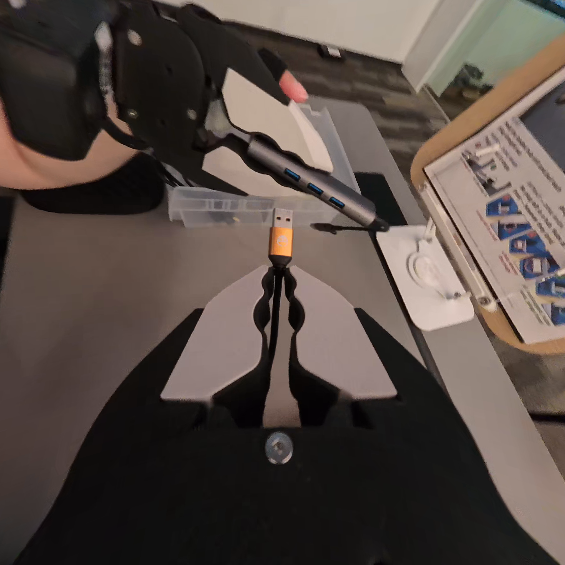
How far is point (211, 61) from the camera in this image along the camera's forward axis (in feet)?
0.459

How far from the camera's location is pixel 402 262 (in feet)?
1.597

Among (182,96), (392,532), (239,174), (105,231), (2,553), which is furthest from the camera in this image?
(105,231)

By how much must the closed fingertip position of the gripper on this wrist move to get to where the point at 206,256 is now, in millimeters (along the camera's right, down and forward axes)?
(-120, -35, 235)

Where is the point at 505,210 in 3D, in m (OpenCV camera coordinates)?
(0.290, -0.094, 0.309)

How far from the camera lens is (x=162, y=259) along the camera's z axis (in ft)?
1.177

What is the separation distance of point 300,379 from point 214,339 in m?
0.032

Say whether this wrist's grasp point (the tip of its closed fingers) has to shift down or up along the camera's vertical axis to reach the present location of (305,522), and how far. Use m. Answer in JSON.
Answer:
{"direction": "down", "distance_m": 0.048}

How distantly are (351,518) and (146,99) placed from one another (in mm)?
219

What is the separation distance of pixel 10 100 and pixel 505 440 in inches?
25.64

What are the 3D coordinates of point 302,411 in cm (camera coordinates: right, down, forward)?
(2.7, 17.6, 32.2)

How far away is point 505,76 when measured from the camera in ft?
10.394

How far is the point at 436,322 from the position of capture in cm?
44.9

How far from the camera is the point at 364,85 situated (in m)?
2.355

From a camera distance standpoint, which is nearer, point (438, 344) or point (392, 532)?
point (392, 532)

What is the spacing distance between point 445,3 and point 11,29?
3.736 meters

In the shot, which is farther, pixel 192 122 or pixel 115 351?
pixel 115 351

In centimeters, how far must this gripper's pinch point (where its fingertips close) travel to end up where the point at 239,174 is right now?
9.2

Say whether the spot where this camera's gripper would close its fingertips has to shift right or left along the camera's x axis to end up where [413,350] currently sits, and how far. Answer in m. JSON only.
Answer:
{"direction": "right", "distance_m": 0.230}

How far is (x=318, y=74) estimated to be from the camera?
2.192 m

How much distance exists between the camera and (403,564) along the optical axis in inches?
1.44

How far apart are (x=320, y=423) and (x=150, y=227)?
0.383m

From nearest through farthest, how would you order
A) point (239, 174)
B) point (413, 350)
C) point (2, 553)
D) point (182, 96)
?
point (182, 96) < point (239, 174) < point (2, 553) < point (413, 350)

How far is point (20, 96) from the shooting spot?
0.087 metres

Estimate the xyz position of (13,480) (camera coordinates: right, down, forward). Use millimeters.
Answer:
(-262, 194, 232)

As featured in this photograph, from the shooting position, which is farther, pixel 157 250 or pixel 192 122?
pixel 157 250

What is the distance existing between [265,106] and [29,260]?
14.45 inches
